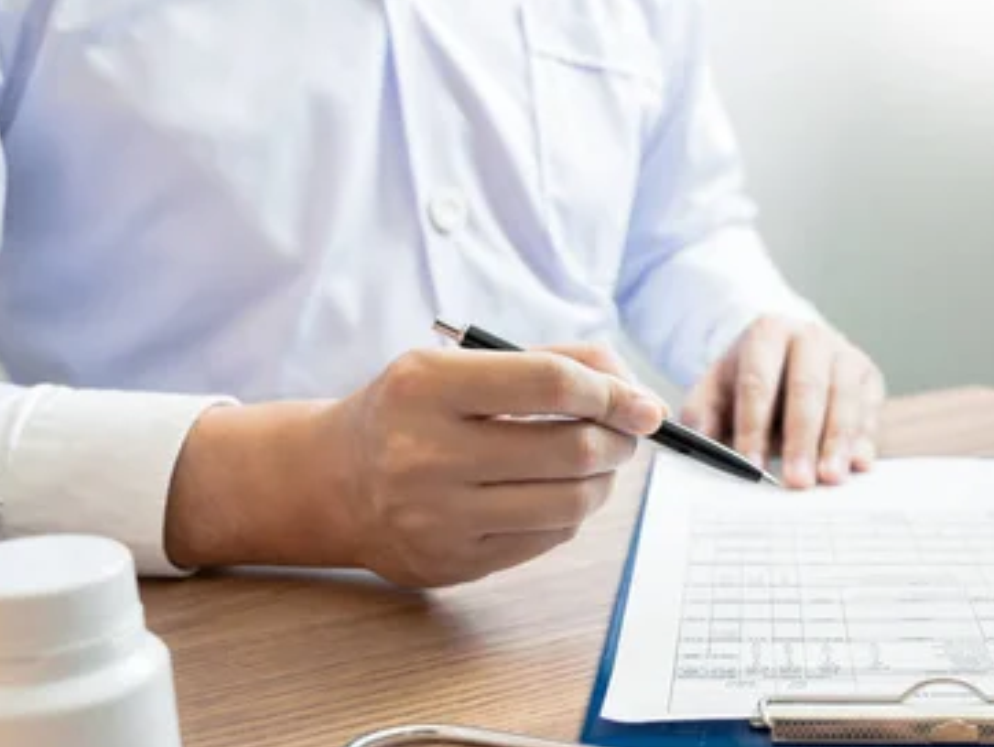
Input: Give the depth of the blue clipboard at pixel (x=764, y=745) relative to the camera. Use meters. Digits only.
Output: 0.608
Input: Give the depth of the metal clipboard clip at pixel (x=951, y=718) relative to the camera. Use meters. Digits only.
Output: 0.609
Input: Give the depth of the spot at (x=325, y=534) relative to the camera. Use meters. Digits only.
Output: 0.720
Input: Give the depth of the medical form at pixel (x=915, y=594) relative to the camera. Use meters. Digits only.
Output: 0.713
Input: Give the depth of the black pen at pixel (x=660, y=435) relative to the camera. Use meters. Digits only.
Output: 0.742
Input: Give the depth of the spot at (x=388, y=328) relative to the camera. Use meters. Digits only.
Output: 0.913
